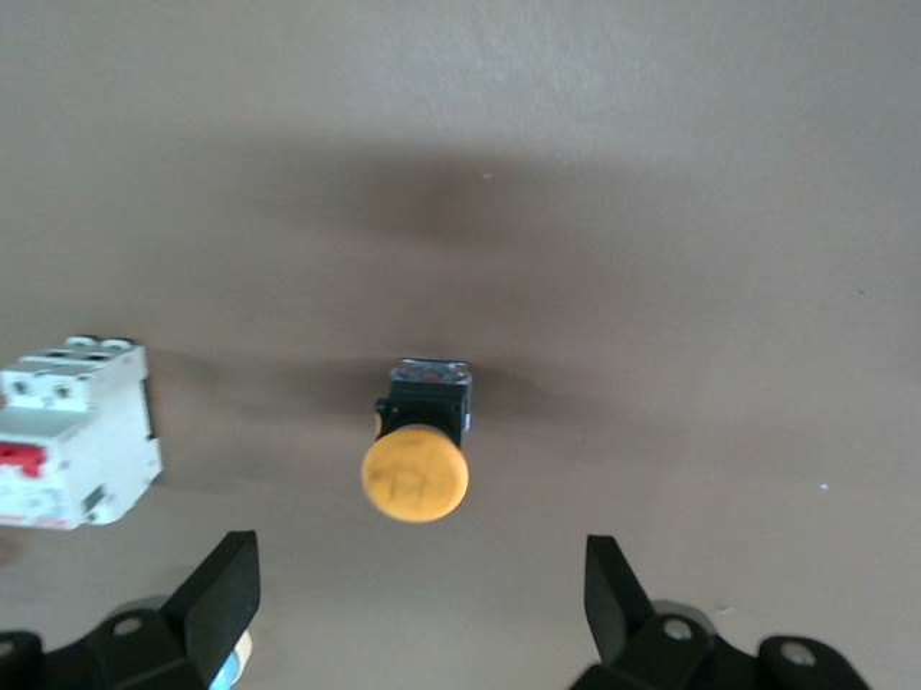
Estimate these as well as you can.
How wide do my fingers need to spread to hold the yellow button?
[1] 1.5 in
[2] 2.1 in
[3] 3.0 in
[1]

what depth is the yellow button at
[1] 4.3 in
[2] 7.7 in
[2]

